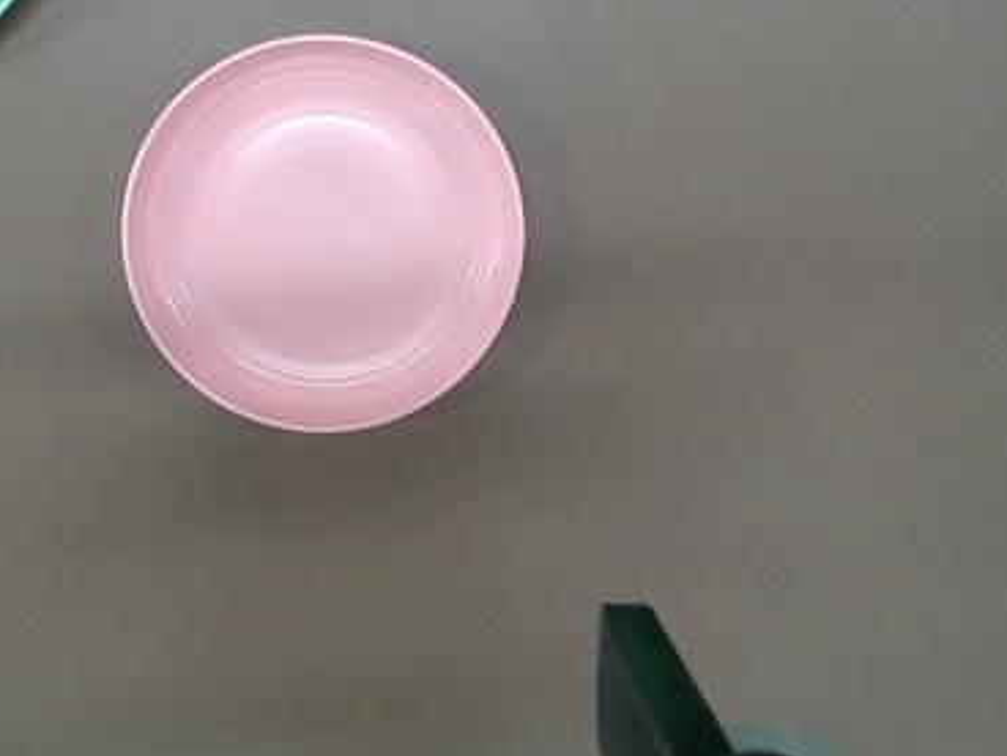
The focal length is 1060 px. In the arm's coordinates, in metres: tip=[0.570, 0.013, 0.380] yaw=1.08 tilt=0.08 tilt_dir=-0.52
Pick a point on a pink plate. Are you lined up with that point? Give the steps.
Pink plate: at (327, 204)
Where the gripper would land: (338, 225)
Gap right in the image: about -0.005 m
Gap up in the image: about 0.012 m
Image right, in the arm's axes = (cos(yaw), sin(yaw)) = (cos(1.08), sin(1.08)) = (0.471, 0.882)
Image up, in the arm's axes = (-sin(yaw), cos(yaw)) = (-0.882, 0.471)
Move = gap right * image right + gap up * image up = -0.005 * (0.471, 0.882) + 0.012 * (-0.882, 0.471) = (-0.013, 0.001) m
New position = tip + move = (0.570, 0.013) + (-0.013, 0.001) = (0.557, 0.014) m
Distance to move = sqrt((-0.013)^2 + 0.001^2) = 0.013 m
Lined up (within 0.02 m)? 0.013 < 0.02, so yes
